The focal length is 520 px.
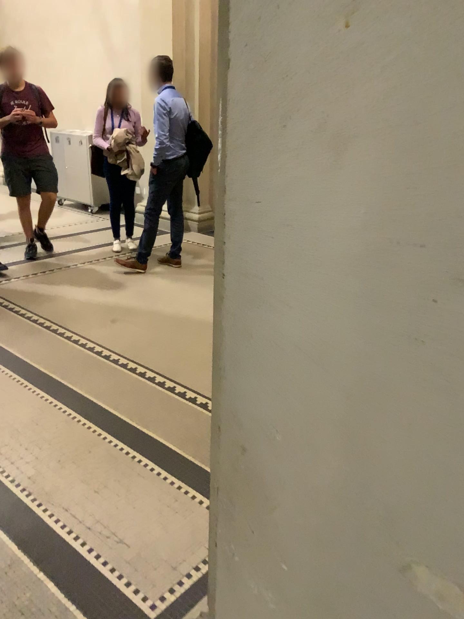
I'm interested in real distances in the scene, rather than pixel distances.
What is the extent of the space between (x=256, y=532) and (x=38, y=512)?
1439mm

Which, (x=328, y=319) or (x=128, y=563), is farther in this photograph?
(x=128, y=563)

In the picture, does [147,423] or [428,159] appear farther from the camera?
[147,423]

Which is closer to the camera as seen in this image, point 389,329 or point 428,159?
point 428,159

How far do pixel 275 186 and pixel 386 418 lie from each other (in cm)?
29

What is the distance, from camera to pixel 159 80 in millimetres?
4230

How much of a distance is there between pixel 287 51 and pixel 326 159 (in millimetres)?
121

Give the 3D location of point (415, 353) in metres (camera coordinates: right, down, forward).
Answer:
(0.19, 0.05, 0.54)

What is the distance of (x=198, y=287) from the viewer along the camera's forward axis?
14.0ft

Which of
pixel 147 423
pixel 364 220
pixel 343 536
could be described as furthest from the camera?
pixel 147 423

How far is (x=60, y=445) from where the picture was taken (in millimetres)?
2301

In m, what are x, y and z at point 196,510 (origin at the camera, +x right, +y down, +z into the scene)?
(-0.14, 0.76, 1.95)

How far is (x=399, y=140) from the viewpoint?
49 cm

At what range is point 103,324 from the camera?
140 inches

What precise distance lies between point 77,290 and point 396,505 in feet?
12.7

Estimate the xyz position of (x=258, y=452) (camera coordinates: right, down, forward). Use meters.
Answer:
(0.04, 0.20, 0.73)

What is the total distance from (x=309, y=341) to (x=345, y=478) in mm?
179

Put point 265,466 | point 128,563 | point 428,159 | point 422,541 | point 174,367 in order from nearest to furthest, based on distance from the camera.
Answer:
point 428,159 < point 422,541 < point 265,466 < point 128,563 < point 174,367

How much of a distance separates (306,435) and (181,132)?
4015 millimetres

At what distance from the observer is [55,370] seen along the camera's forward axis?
2.95m

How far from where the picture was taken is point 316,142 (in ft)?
1.81

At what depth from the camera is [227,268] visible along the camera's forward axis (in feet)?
2.39

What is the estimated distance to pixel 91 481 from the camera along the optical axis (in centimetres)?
209
